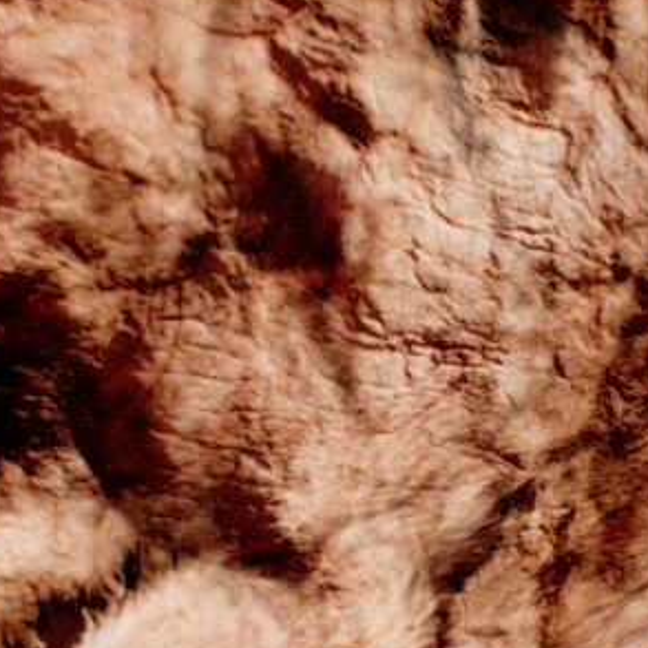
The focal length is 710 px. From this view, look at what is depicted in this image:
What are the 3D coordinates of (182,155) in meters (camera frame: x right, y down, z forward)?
(-0.29, -0.35, 1.62)

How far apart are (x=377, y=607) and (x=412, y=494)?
355 millimetres

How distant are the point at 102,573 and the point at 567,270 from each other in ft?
4.41

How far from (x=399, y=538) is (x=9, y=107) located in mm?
1340

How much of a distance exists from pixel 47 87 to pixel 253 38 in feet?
1.39

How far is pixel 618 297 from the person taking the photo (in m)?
1.85

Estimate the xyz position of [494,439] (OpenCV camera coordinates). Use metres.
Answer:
(0.47, 0.32, 1.88)

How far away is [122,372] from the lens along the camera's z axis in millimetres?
1704

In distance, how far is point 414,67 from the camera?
1.70 metres

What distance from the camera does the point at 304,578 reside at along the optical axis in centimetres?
181

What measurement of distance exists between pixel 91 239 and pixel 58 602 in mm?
781

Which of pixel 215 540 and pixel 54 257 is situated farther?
pixel 215 540

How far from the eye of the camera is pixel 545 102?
1.80m

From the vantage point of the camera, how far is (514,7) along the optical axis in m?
1.80

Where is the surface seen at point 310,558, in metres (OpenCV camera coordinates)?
(-0.03, 0.61, 1.80)

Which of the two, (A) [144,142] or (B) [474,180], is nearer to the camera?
(A) [144,142]

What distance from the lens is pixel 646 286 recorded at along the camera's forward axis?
6.11 feet

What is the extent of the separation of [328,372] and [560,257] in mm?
670

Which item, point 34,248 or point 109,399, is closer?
point 34,248

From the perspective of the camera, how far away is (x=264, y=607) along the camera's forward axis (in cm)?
177

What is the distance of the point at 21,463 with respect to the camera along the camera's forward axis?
166 centimetres
